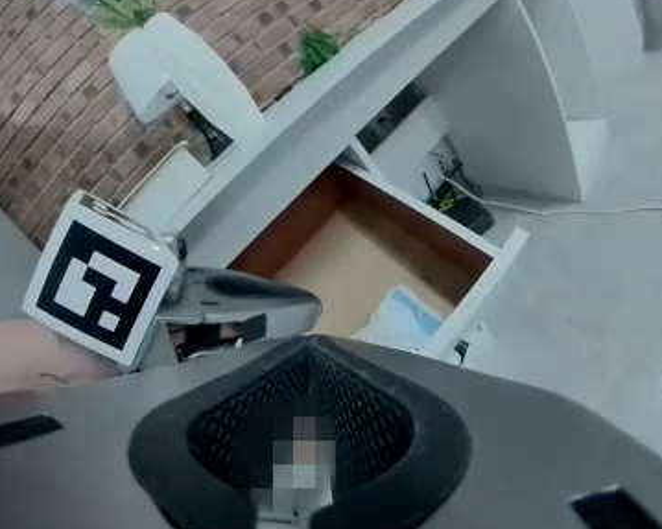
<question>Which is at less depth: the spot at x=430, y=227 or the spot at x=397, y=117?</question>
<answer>the spot at x=430, y=227</answer>
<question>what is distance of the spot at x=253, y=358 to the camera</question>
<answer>~9.6 cm</answer>
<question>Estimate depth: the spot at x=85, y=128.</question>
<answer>~56.2 cm</answer>
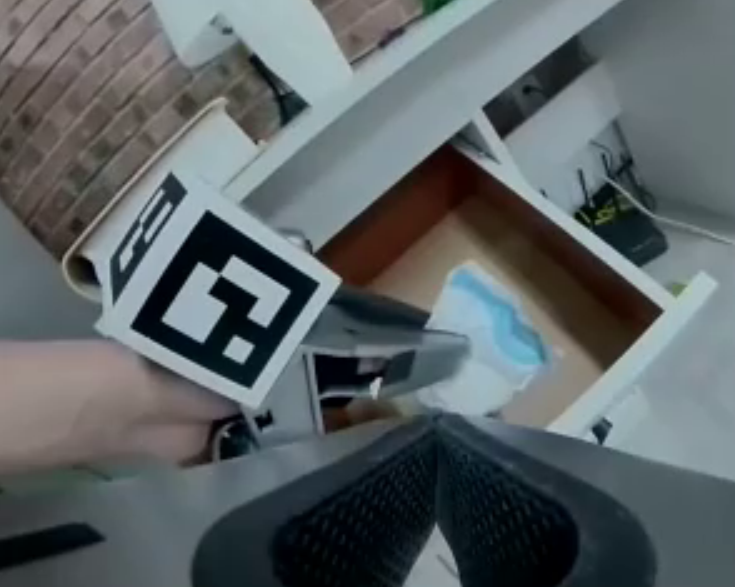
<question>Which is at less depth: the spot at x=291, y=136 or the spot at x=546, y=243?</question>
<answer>the spot at x=291, y=136</answer>
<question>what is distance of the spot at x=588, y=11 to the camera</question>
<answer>~27.2 cm</answer>
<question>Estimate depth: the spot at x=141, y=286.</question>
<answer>~12.5 cm</answer>
